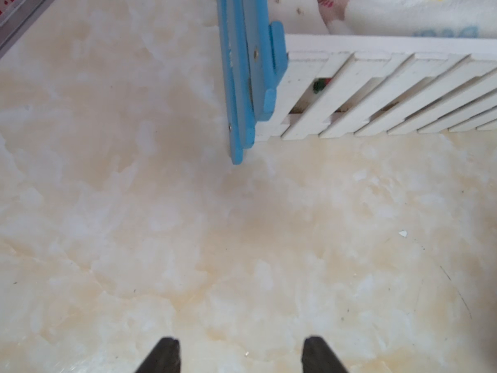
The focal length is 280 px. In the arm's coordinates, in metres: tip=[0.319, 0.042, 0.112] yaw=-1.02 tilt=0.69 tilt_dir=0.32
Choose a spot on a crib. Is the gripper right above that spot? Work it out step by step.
Crib: pixel (399, 84)
Spot straight below the gripper: (210, 304)
Offset right in the picture ~ 0.095 m
Offset up in the picture ~ 0.118 m
Picture right, in the arm's axes = (cos(yaw), sin(yaw)) = (cos(-1.02), sin(-1.02)) = (0.523, -0.852)
Picture up, in the arm's axes = (-sin(yaw), cos(yaw)) = (0.852, 0.523)
Move = offset right * picture right + offset up * picture up = 0.095 * (0.523, -0.852) + 0.118 * (0.852, 0.523) = (0.150, -0.019) m
Target = tip + move = (0.319, 0.042) + (0.150, -0.019) = (0.469, 0.023) m
Distance to move = sqrt(0.150**2 + (-0.019)**2) = 0.151 m
Lined up (within 0.02 m)? 0.151 >= 0.02, so no
